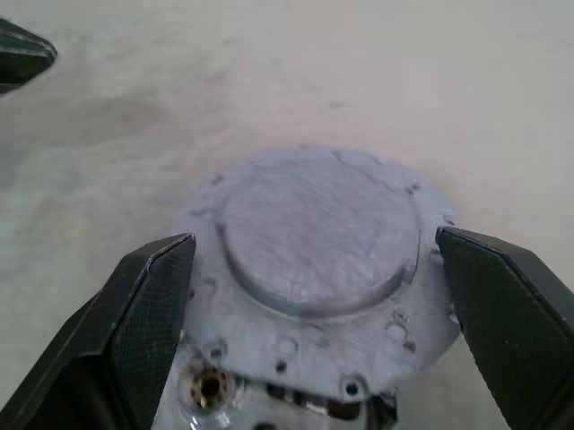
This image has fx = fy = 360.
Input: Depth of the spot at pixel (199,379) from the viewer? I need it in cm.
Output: The distance from the camera to the spot at pixel (199,379) is 9 cm.
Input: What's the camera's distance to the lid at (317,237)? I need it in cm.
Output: The camera is separated from the lid at (317,237) by 10 cm.
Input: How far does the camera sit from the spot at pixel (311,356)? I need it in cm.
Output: In this image, the depth of the spot at pixel (311,356) is roughly 8 cm.
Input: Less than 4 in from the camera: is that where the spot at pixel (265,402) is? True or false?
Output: True.
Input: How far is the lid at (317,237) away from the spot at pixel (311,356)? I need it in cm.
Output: Taking depth into account, the lid at (317,237) and the spot at pixel (311,356) are 3 cm apart.
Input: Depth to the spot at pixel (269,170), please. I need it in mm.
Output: Seen from the camera, the spot at pixel (269,170) lies at a depth of 117 mm.
